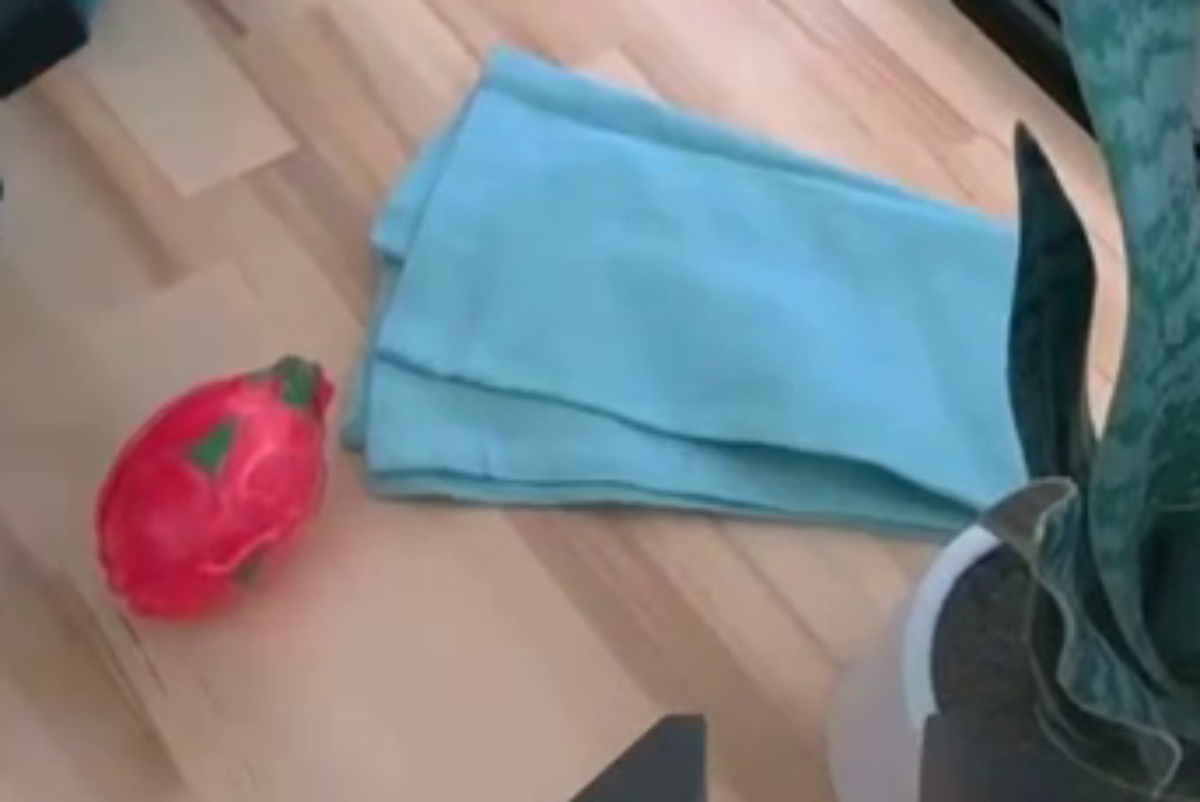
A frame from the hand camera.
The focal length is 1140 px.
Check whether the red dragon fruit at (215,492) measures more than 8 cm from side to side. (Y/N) N
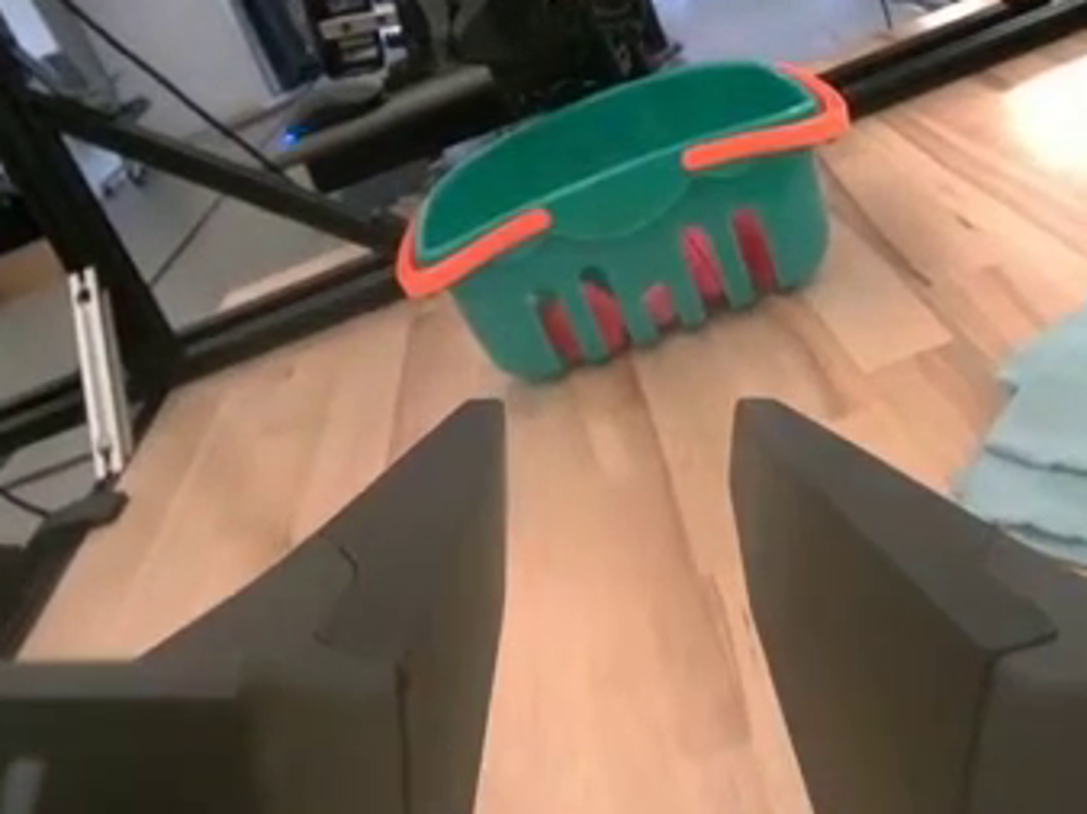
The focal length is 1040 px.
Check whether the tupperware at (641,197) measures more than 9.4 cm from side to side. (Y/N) Y
